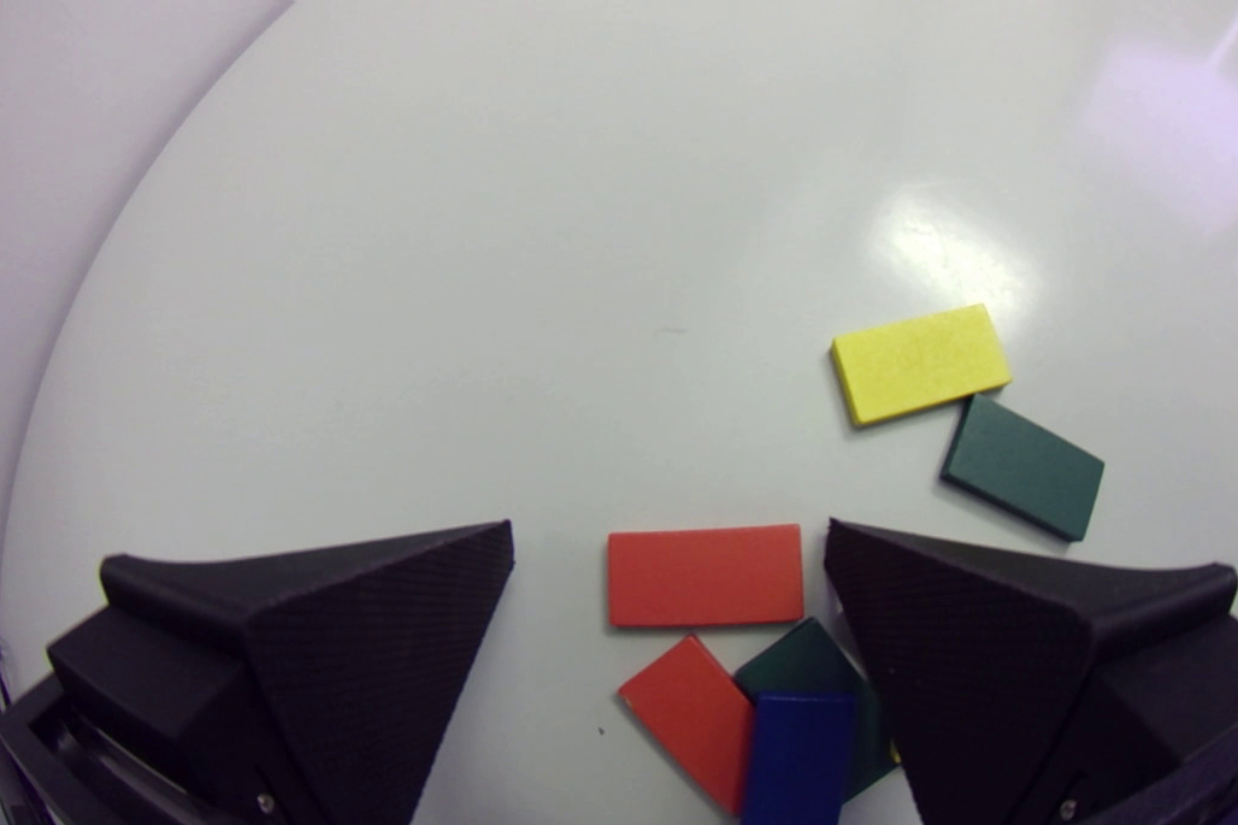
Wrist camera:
Looking at this photo, what's the depth of the blue brick @ (795, 766) (m)? Number only. Answer: 0.091
How far is the blue brick @ (795, 766) from the flat red brick @ (706, 576) (m)? Number only. Answer: 0.047
In three-dimensional space, how far apart are the loose yellow brick @ (920, 363) and the dark green brick @ (811, 661) (m)? Number only. Answer: 0.071
